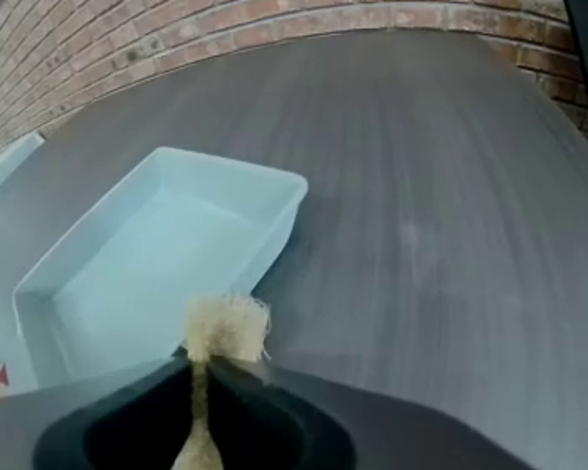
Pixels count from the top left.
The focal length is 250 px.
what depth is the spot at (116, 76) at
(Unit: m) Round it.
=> 0.60 m
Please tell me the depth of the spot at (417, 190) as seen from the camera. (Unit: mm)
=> 195 mm
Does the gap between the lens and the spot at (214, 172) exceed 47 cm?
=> no
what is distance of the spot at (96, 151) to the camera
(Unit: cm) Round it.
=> 34 cm
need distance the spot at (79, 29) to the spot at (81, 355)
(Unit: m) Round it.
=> 0.93 m
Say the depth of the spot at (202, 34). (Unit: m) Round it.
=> 0.51 m
